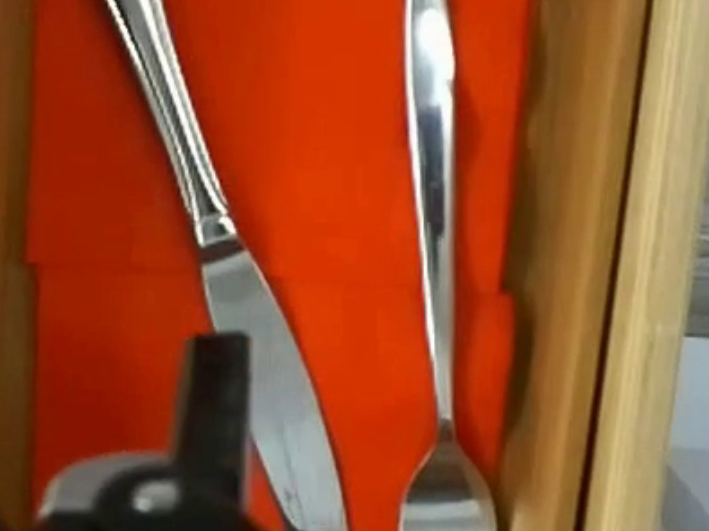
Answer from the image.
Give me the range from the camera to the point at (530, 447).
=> The distance between the lens and the point at (530, 447) is 35.2 cm.
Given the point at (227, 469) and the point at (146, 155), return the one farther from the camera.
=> Comparing how far the point at (227, 469) and the point at (146, 155) are from the camera, the farther is the point at (146, 155).
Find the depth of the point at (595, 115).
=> The distance between the lens and the point at (595, 115) is 31.6 cm.
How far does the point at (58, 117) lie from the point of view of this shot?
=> The z-distance from the camera to the point at (58, 117) is 34.6 cm.
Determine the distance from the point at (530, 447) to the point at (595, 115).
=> The 3D distance between the point at (530, 447) and the point at (595, 115) comes to 9.2 cm.
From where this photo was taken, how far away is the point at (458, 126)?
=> From where the picture was taken, the point at (458, 126) is about 35.2 cm away.
